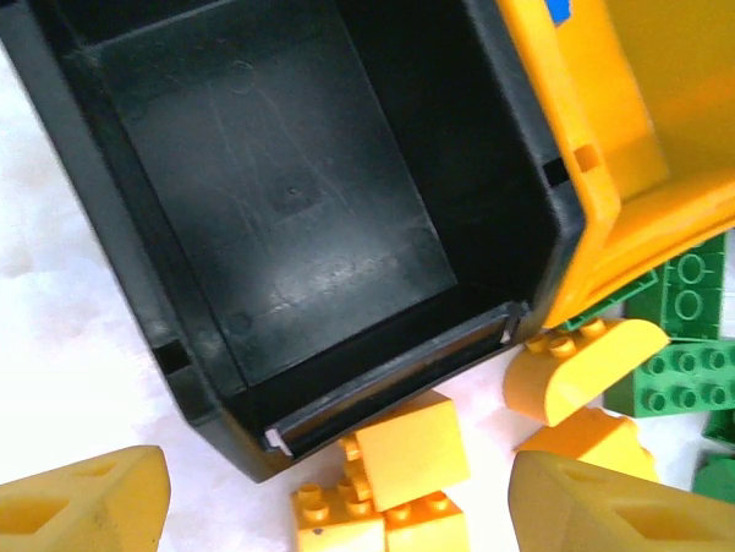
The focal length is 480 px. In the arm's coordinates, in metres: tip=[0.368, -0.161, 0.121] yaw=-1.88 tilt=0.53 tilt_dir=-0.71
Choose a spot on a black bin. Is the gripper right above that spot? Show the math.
Black bin: at (325, 190)
Spot straight below the gripper: (295, 408)
Offset right in the picture ≈ 0.016 m
Offset up in the picture ≈ 0.081 m
Picture right, in the arm's axes = (cos(yaw), sin(yaw)) = (cos(-1.88), sin(-1.88)) = (-0.304, -0.953)
Picture up, in the arm's axes = (-sin(yaw), cos(yaw)) = (0.953, -0.304)
Move = offset right × picture right + offset up × picture up = 0.016 × (-0.304, -0.953) + 0.081 × (0.953, -0.304) = (0.072, -0.040) m
Target = tip + move = (0.368, -0.161) + (0.072, -0.040) = (0.440, -0.201) m
Distance to move = √(0.072² + (-0.040)²) = 0.082 m
Lined up (within 0.02 m)? 0.082 ≥ 0.02, so no
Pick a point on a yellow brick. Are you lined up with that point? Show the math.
Yellow brick: at (407, 455)
Spot straight below the gripper: (295, 408)
Offset right in the picture ≈ 0.042 m
Offset up in the picture ≈ -0.021 m
Picture right, in the arm's axes = (cos(yaw), sin(yaw)) = (cos(-1.88), sin(-1.88)) = (-0.304, -0.953)
Picture up, in the arm's axes = (-sin(yaw), cos(yaw)) = (0.953, -0.304)
Move = offset right × picture right + offset up × picture up = 0.042 × (-0.304, -0.953) + (-0.021) × (0.953, -0.304) = (-0.033, -0.034) m
Target = tip + move = (0.368, -0.161) + (-0.033, -0.034) = (0.335, -0.195) m
Distance to move = √((-0.033)² + (-0.034)²) = 0.047 m
Lined up (within 0.02 m)? 0.047 ≥ 0.02, so no
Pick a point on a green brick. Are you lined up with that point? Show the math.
Green brick: at (690, 376)
Spot straight below the gripper: (295, 408)
Offset right in the picture ≈ 0.179 m
Offset up in the picture ≈ 0.004 m
Picture right, in the arm's axes = (cos(yaw), sin(yaw)) = (cos(-1.88), sin(-1.88)) = (-0.304, -0.953)
Picture up, in the arm's axes = (-sin(yaw), cos(yaw)) = (0.953, -0.304)
Move = offset right × picture right + offset up × picture up = 0.179 × (-0.304, -0.953) + 0.004 × (0.953, -0.304) = (-0.051, -0.172) m
Target = tip + move = (0.368, -0.161) + (-0.051, -0.172) = (0.317, -0.333) m
Distance to move = √((-0.051)² + (-0.172)²) = 0.179 m
Lined up (within 0.02 m)? 0.179 ≥ 0.02, so no
